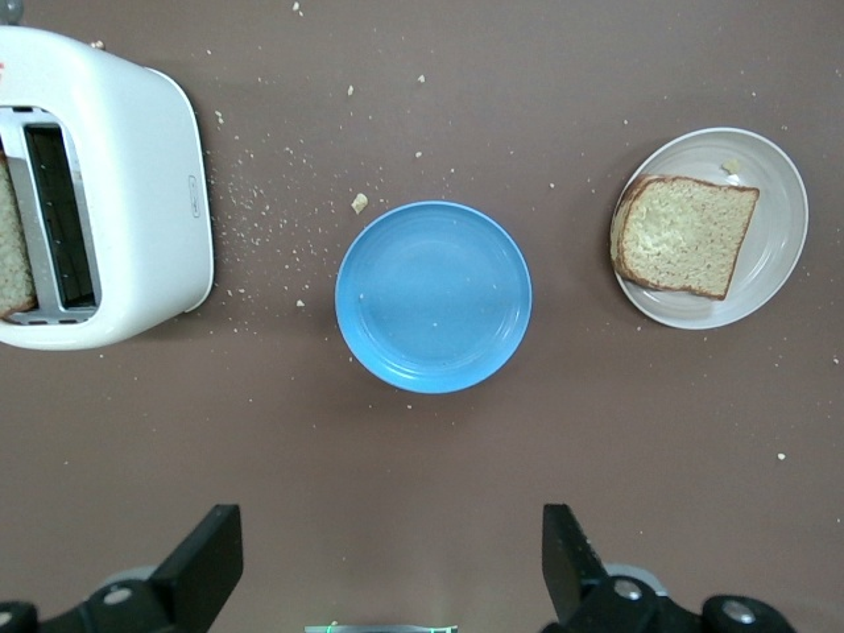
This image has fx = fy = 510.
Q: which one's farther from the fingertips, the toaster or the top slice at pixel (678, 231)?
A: the top slice
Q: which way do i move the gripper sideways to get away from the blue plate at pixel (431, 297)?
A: left
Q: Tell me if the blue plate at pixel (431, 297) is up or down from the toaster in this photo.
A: down
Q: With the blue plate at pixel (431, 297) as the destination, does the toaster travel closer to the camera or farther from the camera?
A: farther
